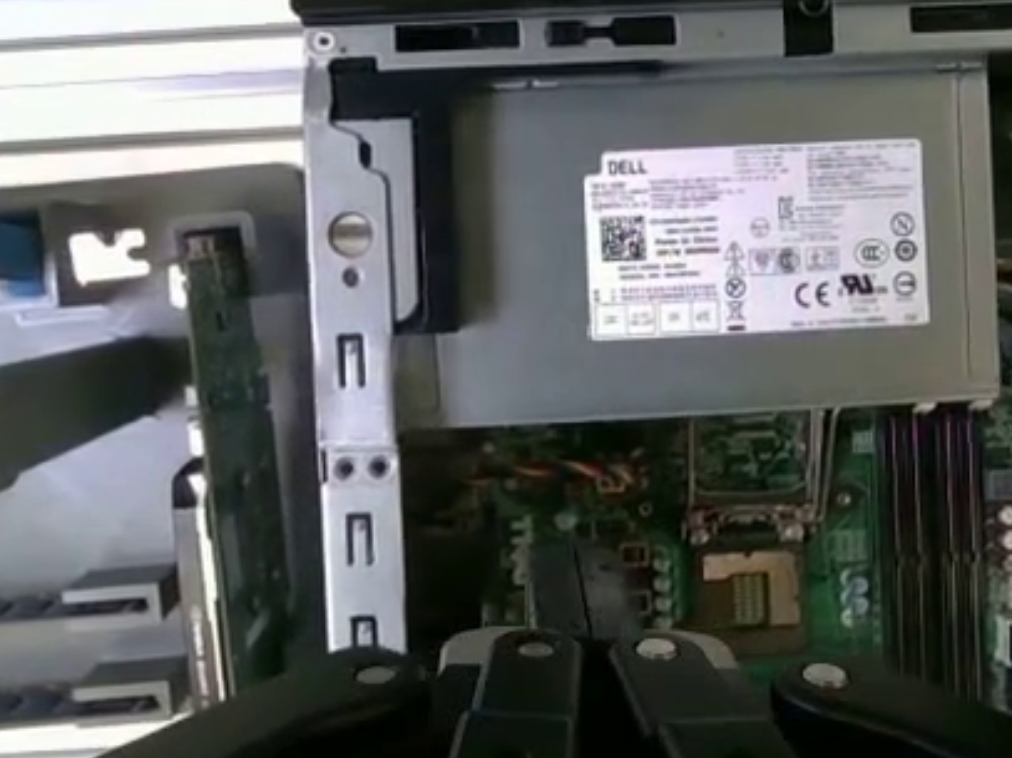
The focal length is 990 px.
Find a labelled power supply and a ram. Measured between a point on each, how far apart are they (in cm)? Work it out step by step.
Labelled power supply: at (704, 314), depth ≈ 22.3 cm
Ram: at (220, 416), depth ≈ 30.9 cm
Offset in the image plane ≈ 14.0 cm
Depth offset = 30.9 - 22.3 = 8.6 cm
Total distance = sqrt(offset in the image plane^2 + depth offset^2) = sqrt(14.0^2 + 8.6^2) = 16.4 cm
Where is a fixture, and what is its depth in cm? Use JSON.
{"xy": [11, 538], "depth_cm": 37.0}
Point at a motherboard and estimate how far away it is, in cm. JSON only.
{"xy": [530, 473], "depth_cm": 36.4}
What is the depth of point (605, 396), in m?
0.223
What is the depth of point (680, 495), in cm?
36.5
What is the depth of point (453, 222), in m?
0.211
